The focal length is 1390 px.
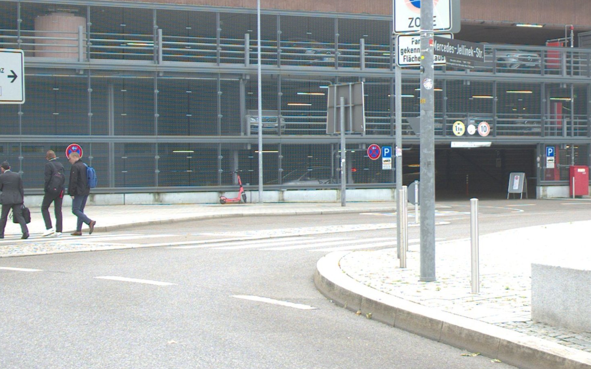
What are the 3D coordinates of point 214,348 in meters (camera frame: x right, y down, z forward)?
(-0.64, 1.30, 11.06)

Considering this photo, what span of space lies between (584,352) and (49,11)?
48.3 m

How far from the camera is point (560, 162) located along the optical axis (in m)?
58.4

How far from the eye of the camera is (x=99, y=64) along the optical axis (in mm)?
49050

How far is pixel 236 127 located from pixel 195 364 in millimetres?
43260

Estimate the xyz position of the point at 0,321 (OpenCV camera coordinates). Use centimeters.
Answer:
(-271, 125, 1281)

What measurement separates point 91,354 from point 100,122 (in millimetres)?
38699

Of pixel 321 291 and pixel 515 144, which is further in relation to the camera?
pixel 515 144

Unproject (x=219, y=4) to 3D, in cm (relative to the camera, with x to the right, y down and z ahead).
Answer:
(-311, -730, 5663)

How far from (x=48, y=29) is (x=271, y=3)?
9433mm

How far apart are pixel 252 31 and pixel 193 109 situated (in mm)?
8385

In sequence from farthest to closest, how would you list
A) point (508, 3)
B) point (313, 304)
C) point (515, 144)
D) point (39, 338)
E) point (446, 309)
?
point (508, 3), point (515, 144), point (313, 304), point (446, 309), point (39, 338)

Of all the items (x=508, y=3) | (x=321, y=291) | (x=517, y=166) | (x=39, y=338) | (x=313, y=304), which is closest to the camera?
(x=39, y=338)

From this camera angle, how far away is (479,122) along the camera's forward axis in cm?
5671

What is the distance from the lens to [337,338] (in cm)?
1184

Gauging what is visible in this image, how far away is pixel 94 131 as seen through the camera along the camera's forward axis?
48.8 meters

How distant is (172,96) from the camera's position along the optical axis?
50.1 m

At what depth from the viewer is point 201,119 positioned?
56330mm

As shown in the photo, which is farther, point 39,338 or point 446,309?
point 446,309

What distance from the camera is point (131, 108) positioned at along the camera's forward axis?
162ft

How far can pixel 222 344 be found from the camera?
37.5 ft

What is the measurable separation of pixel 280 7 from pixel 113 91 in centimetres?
1151
